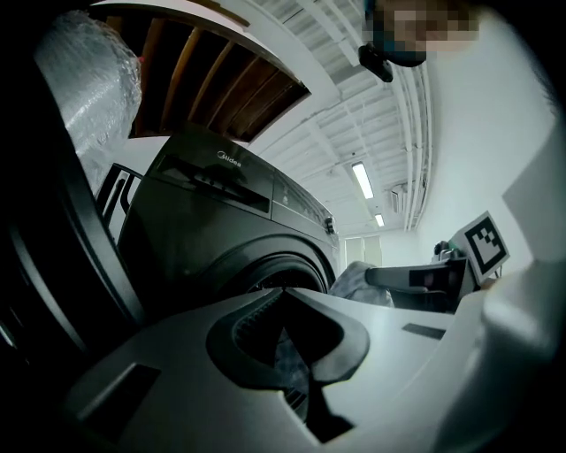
What distance is the cloth at x=358, y=282 from the camera at, in feet? 0.5 ft
Distance of the surface at x=295, y=165 from camera < 20 ft? (Y/N) Y
So which is further, the surface at x=348, y=226 or the surface at x=308, y=230? the surface at x=348, y=226
Estimate the camera's range to the surface at x=369, y=113. I need it in feet. 4.3 ft
Compute the norm of the vector from the cloth at x=358, y=282 to the surface at x=348, y=154. I need it in feet. 8.5 ft
Who's closer to the camera, the surface at x=257, y=134 or the surface at x=348, y=154? the surface at x=257, y=134
What depth would a depth sensor at the camera report for the surface at x=378, y=156, in feet? 6.4 ft
